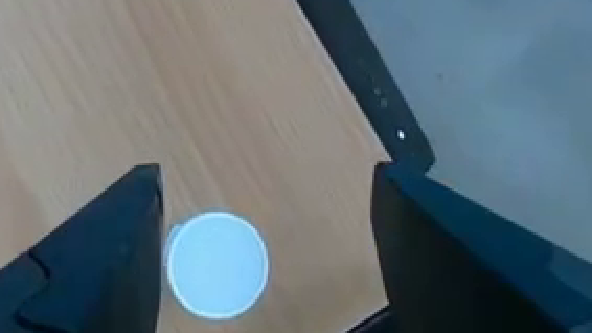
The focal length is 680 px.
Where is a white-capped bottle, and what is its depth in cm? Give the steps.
Location: (216, 262)
Endpoints: (217, 212), (217, 319)
Apparent span = 319 - 212 = 107 px
Actual span: about 2.6 cm
Depth = focal length * actual span / apparent span = 680 * 2.6 / 107 = 16.5 cm
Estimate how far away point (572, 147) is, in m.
1.29
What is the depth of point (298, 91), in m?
0.25
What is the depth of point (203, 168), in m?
0.24
